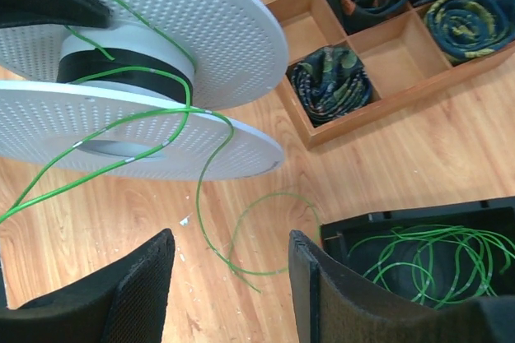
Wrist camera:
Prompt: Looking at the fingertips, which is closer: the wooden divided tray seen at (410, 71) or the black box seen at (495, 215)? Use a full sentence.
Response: Between the wooden divided tray and the black box, the closer to the fingers is the black box.

